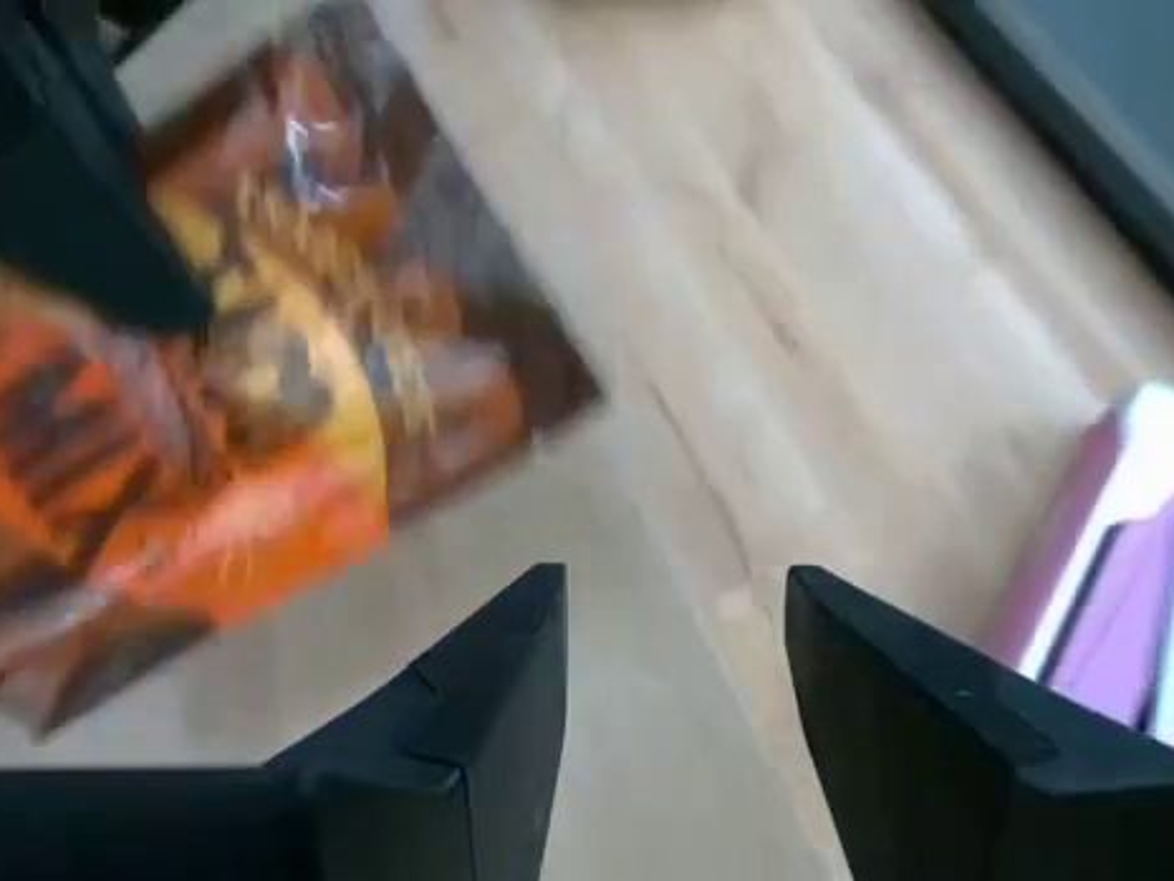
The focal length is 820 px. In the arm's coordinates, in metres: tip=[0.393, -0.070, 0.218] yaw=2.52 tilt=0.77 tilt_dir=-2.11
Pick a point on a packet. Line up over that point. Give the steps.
Packet: at (89, 483)
Where the gripper would land: (679, 739)
Offset right in the picture ≈ -0.106 m
Offset up in the picture ≈ 0.028 m
Picture right, in the arm's axes = (cos(yaw), sin(yaw)) = (cos(2.52), sin(2.52)) = (-0.813, 0.582)
Picture up, in the arm's axes = (-sin(yaw), cos(yaw)) = (-0.582, -0.813)
Move = offset right × picture right + offset up × picture up = -0.106 × (-0.813, 0.582) + 0.028 × (-0.582, -0.813) = (0.070, -0.084) m
Goal = tip + move = (0.393, -0.070) + (0.070, -0.084) = (0.463, -0.154) m
Length of the move = √(0.070² + (-0.084)²) = 0.109 m
Lined up already (within 0.02 m)? 0.109 ≥ 0.02, so no
